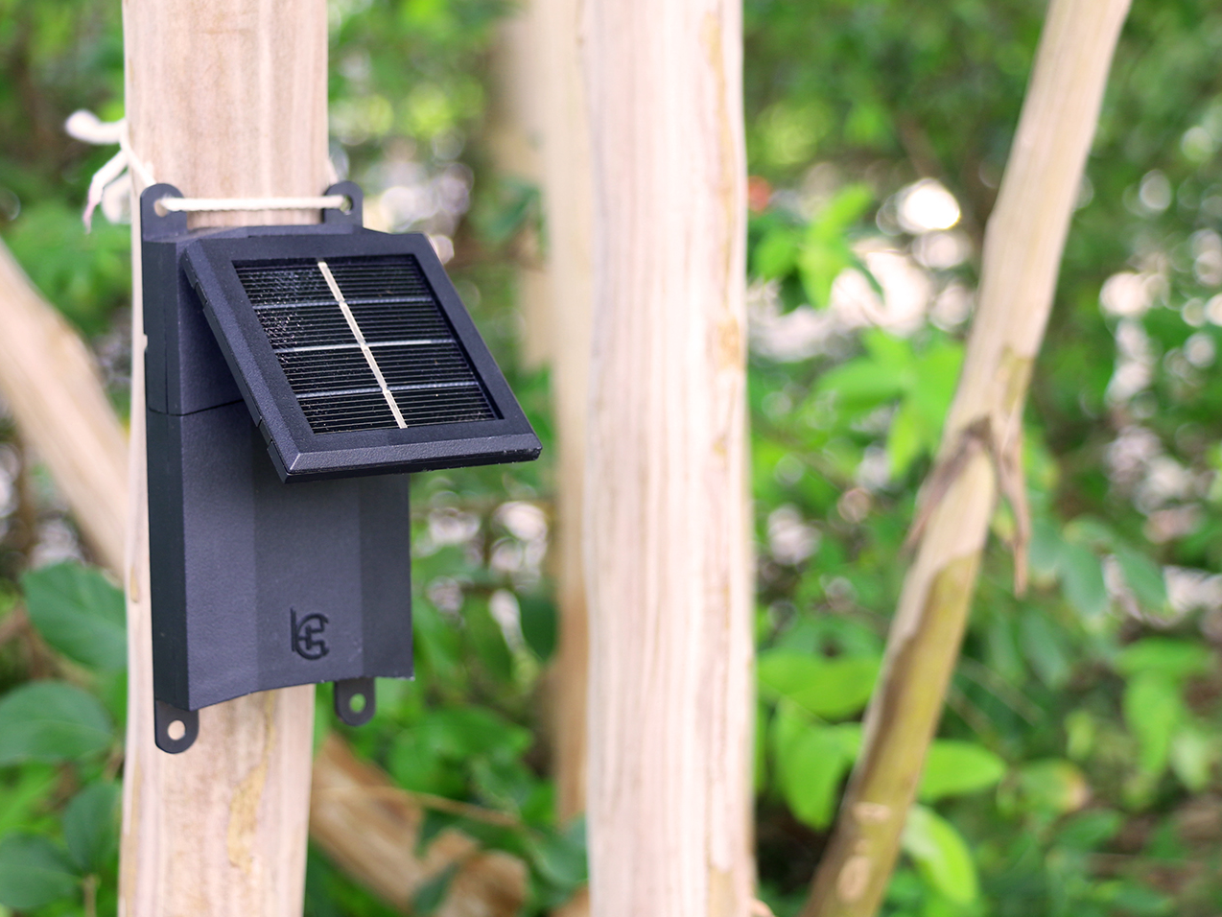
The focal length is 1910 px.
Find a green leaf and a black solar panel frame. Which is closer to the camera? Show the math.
Green leaf: pixel (43, 726), depth ≈ 63.5 cm
Black solar panel frame: pixel (282, 396), depth ≈ 41.8 cm
Comparison: 41.8 < 63.5
Closer to the camera: black solar panel frame
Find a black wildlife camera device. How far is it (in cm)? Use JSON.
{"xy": [295, 446], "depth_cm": 41.1}
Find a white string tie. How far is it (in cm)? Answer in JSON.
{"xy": [138, 172], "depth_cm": 45.4}
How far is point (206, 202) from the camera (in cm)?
44.9
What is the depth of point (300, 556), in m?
0.455
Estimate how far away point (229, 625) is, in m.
0.442
